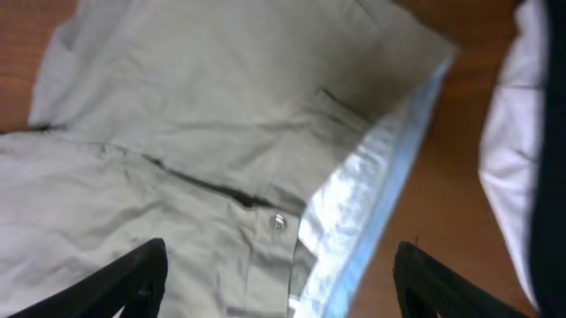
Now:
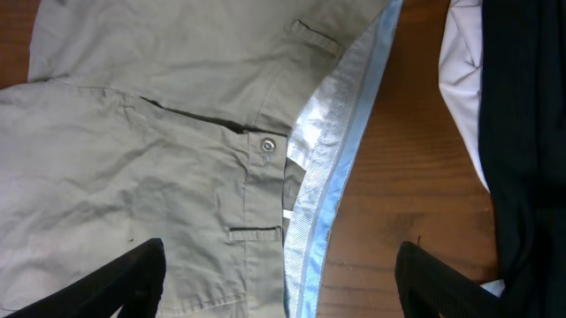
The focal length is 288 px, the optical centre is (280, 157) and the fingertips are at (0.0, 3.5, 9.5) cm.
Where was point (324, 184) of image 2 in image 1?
[337, 275]
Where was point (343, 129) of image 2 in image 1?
[364, 216]
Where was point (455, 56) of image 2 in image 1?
[503, 142]
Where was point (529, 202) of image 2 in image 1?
out of view
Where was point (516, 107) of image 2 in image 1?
out of view
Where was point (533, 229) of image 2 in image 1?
out of view
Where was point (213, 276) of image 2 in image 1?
out of view
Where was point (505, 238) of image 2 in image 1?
out of view
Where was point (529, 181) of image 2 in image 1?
out of view
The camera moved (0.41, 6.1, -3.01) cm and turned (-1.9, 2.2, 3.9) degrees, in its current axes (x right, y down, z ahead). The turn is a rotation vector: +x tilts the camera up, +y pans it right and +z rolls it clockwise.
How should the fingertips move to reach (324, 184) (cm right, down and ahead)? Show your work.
Same point in image 1: (337, 275)
Lens distortion: small
With the camera's turn undone = (337, 275) rotated by (1.9, -2.2, -3.9) degrees = (332, 260)
Parallax in y = 260 - 184 = 76 px
Pixels from centre = 260 - 157 = 103 px
Depth = (focal length · move down - pixels from centre · move ahead) / parallax = (288 · 6.1 - 103 · (-3.01)) / 76 = (1756.8 - (-310.03)) / 76 = 2066.83 / 76 = 27.2 cm
Right of the camera = (x - centre x) · depth / focal length = (324 - 280) · 27.2 / 288 = 4.2 cm
Down from the camera = (y - centre y) · depth / focal length = (184 - 157) · 27.2 / 288 = 2.5 cm
Offset = (right, down, depth) - fingertips = (4.2, 2.5, 27.2) - (0.0, 3.5, 9.5) = (4.2, -1.0, 17.7) cm
Between the fingers? no
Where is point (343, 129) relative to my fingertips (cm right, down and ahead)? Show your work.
Same point in image 1: (364, 216)
Lens distortion: small
With the camera's turn undone = (364, 216) rotated by (1.9, -2.2, -3.9) degrees = (355, 200)
Parallax in y = 200 - 129 = 71 px
Pixels from centre = 200 - 157 = 43 px
Depth = (focal length · move down - pixels from centre · move ahead) / parallax = (288 · 6.1 - 43 · (-3.01)) / 71 = (1756.8 - (-129.43)) / 71 = 1886.23 / 71 = 26.6 cm
Right of the camera = (x - centre x) · depth / focal length = (343 - 280) · 26.6 / 288 = 5.8 cm
Down from the camera = (y - centre y) · depth / focal length = (129 - 157) · 26.6 / 288 = -2.6 cm
Offset = (right, down, depth) - fingertips = (5.8, -2.6, 26.6) - (0.0, 3.5, 9.5) = (5.8, -6.1, 17.1) cm
Between the fingers? no
